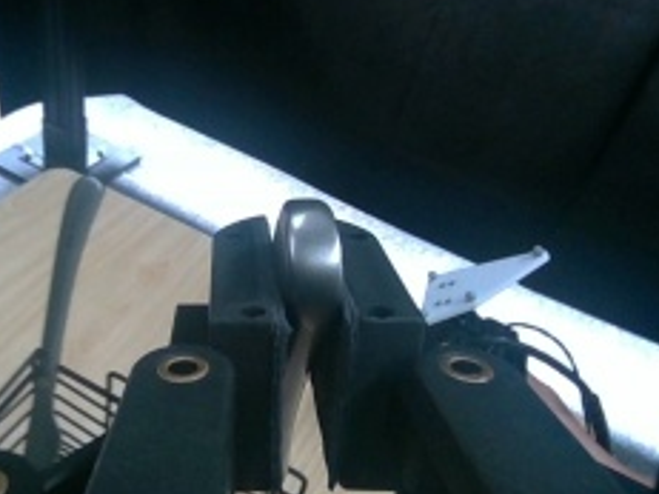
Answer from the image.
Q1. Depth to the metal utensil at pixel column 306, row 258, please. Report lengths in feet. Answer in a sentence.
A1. The camera is 0.3 ft from the metal utensil at pixel column 306, row 258.

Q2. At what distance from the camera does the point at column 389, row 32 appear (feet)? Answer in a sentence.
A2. That's 4.1 ft.

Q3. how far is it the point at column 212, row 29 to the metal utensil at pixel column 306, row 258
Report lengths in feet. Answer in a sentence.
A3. My estimate is 4.7 ft.

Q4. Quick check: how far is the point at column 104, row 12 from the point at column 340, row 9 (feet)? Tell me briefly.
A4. About 2.0 ft, straight-line.

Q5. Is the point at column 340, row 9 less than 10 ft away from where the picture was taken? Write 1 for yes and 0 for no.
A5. 1

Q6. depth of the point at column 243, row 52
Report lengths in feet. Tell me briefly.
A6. Looks like 4.6 ft.

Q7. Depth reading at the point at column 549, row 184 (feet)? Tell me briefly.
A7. Depth: 4.2 ft.

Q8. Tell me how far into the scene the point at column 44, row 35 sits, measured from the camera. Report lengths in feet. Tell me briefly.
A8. Roughly 4.5 ft.

